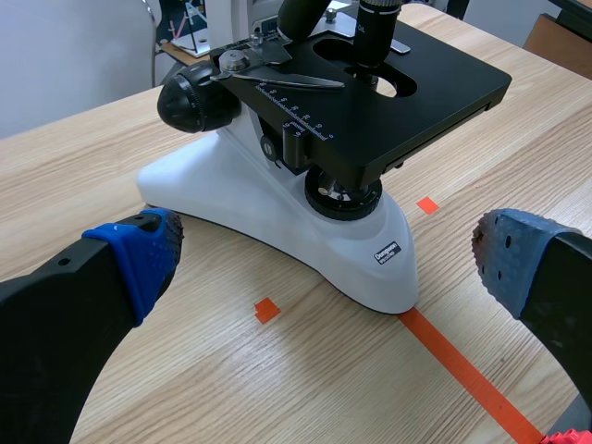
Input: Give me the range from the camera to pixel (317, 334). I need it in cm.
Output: 31.9
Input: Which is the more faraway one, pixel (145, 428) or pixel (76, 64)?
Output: pixel (76, 64)
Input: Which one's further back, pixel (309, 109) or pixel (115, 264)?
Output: pixel (309, 109)
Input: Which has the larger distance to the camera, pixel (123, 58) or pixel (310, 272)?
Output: pixel (123, 58)
